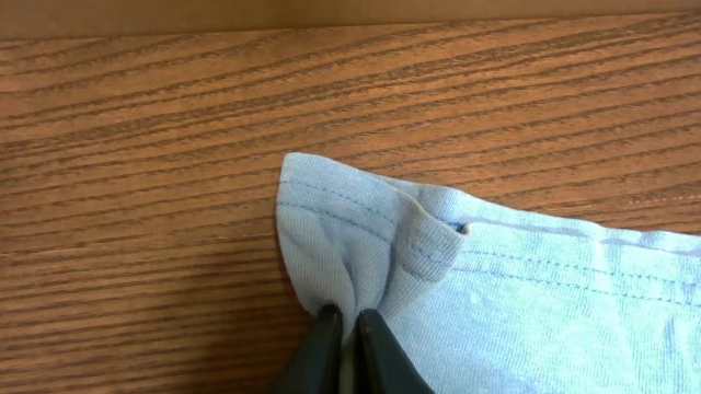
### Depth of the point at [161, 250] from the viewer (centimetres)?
around 10.8 cm

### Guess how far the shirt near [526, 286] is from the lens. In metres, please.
around 0.108 m

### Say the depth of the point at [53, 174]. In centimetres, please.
around 11.6 cm

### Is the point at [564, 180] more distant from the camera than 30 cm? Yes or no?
no

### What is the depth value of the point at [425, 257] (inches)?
around 4.2 in

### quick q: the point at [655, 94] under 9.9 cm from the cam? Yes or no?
no

